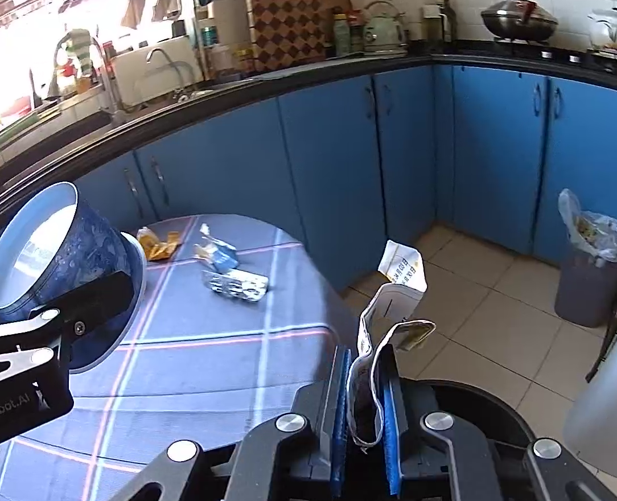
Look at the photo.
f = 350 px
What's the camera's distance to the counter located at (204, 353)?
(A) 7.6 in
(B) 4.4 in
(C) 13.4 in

C

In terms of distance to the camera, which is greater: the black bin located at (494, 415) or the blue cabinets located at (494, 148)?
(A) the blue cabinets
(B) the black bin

A

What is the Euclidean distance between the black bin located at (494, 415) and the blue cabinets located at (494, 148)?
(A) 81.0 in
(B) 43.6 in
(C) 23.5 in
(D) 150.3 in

B

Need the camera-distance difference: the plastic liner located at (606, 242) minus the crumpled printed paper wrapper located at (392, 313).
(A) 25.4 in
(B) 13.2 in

A

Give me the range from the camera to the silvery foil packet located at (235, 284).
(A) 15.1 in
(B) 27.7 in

A

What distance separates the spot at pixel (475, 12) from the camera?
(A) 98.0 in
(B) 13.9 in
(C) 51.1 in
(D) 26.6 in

C

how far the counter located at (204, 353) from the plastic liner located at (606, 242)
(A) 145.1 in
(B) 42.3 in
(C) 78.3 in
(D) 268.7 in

B

